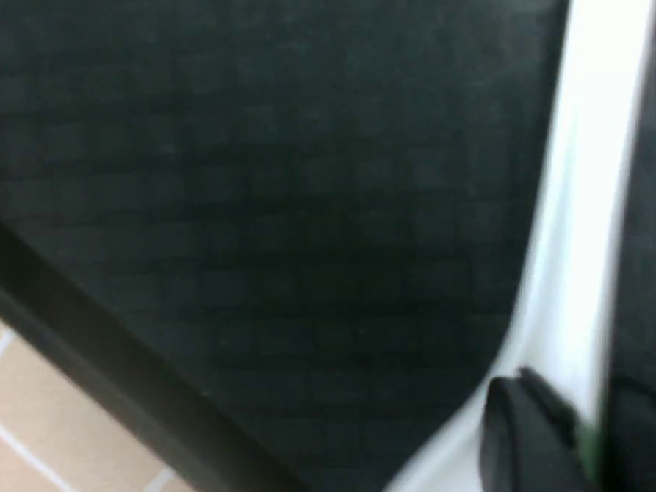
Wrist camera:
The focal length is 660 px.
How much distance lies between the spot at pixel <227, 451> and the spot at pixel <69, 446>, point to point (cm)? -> 3.8 centimeters
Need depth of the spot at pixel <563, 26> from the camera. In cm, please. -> 11.9 centimeters
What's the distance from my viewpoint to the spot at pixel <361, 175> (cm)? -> 13.0 centimeters
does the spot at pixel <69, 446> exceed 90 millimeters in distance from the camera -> yes
